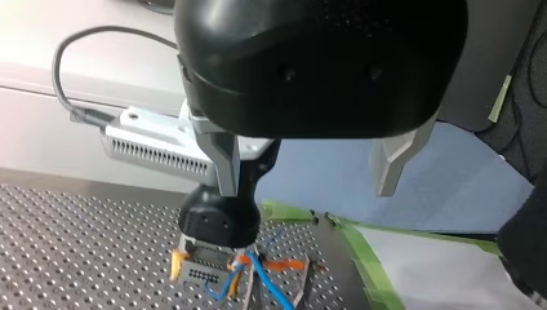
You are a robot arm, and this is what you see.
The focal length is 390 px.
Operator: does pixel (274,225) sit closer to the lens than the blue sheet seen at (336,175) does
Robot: Yes
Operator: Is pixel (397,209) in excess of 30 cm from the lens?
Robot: Yes
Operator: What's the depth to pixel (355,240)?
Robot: ~61.4 cm
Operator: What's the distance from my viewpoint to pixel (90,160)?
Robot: ~106.3 cm
